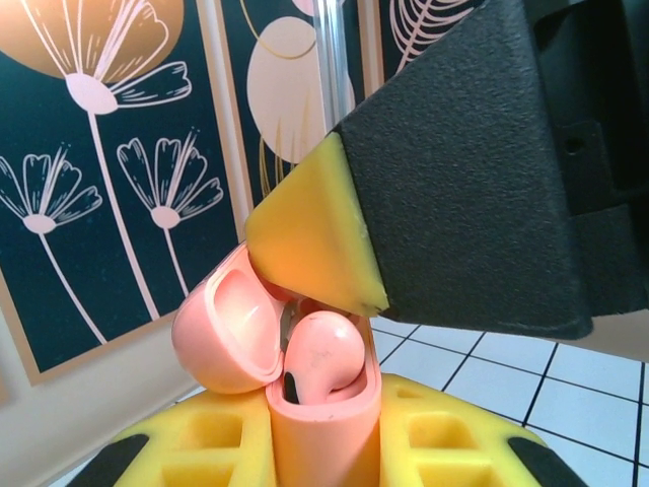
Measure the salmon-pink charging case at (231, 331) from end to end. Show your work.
True size ≈ 2.1 cm
Edge pixels: (199, 284), (267, 384)
Size in pixels = √((267 - 199)² + (384 - 284)²) = 121 px
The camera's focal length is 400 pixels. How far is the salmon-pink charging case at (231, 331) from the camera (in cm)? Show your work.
Distance from the camera = focal length × true size / size in pixels = 400 × 2.1 / 121 = 6.9 cm
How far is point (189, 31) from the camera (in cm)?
55.0
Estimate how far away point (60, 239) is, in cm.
45.6
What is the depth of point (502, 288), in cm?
6.8
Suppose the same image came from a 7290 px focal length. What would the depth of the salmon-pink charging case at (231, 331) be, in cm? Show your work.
Distance from the camera = focal length × true size / size in pixels = 7290 × 2.1 / 121 = 126.5 cm
